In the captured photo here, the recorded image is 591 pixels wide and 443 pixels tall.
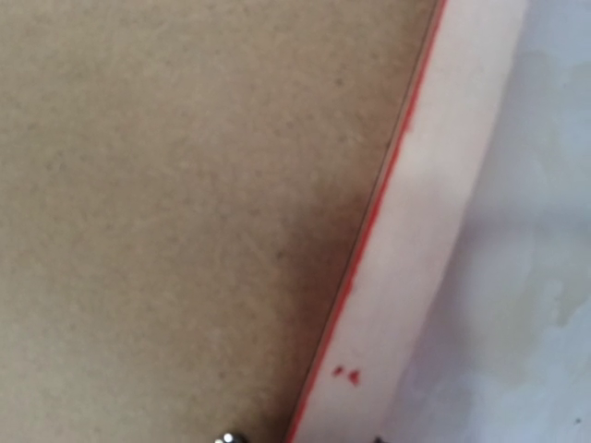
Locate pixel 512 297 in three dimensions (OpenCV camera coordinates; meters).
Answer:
(0.049, 0.017, 0.098)

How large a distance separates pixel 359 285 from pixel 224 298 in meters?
0.03

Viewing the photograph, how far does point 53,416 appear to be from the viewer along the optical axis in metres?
0.09

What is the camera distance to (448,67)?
77 mm

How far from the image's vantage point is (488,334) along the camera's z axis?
9.9 centimetres

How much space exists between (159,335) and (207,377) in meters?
0.01

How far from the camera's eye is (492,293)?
0.10 metres

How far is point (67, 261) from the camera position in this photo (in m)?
0.09

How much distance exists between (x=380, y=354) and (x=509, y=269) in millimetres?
38

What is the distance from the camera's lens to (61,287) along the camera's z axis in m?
0.09

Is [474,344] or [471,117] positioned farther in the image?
[474,344]

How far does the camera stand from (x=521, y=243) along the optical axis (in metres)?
0.10

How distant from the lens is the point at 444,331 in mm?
100

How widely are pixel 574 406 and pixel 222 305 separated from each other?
9.0cm

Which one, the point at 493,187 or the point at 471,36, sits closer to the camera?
the point at 471,36

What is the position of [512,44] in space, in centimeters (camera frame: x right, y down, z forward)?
(4.1, -3.3, 7.9)

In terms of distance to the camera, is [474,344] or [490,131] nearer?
[490,131]

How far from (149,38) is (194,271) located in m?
0.05

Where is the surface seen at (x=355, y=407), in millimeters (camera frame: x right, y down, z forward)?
(12, 34, 82)

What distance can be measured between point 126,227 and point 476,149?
0.215 feet

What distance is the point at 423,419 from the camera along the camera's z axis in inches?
4.01
